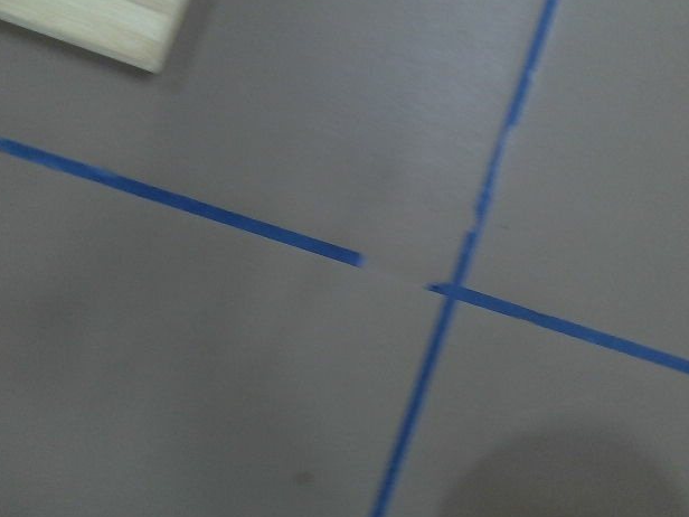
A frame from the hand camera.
* **3D distance between the surface at (252, 143) and the surface at (281, 206):** 5.0 centimeters
* **camera depth of the surface at (460, 113):** 38.6 centimeters
* **lens-to-surface at (459, 477) distance:** 37.5 centimeters
